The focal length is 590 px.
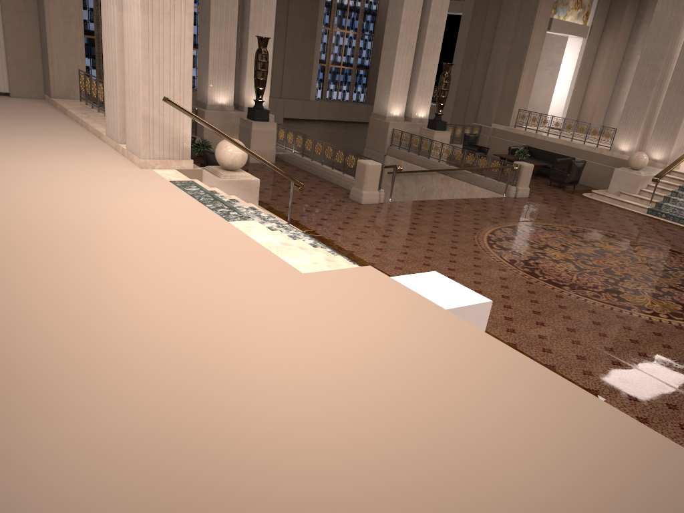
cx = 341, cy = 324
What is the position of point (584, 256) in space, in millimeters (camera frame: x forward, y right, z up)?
(10657, 4397, 1229)

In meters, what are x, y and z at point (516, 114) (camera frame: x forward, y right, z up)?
(20.10, 5.97, 7.16)

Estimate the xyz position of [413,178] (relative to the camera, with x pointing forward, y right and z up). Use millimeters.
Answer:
(17306, 2092, 4295)

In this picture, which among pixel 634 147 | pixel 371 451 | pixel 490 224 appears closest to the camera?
pixel 371 451

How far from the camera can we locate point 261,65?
13.6 metres

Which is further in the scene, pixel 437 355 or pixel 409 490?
pixel 437 355

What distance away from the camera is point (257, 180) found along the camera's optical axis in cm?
912

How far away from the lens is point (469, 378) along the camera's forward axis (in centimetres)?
391

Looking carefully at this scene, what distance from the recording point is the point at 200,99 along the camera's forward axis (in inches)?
590

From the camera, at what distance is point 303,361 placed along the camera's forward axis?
151 inches

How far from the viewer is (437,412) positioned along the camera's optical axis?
11.4ft

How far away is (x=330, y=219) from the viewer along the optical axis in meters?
10.6

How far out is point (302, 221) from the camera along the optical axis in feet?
33.7

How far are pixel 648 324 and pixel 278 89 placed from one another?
18.6 meters

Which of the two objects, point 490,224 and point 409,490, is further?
point 490,224

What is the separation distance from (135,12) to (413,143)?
11057 millimetres

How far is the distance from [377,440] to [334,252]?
5.13m

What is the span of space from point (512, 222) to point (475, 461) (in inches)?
394

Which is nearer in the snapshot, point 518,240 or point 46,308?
point 46,308

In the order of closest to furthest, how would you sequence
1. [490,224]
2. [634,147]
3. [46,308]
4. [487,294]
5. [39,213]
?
1. [46,308]
2. [39,213]
3. [487,294]
4. [490,224]
5. [634,147]

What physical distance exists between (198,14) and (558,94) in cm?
1365

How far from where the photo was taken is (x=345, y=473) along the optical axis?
2869 mm

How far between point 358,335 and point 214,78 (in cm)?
1238
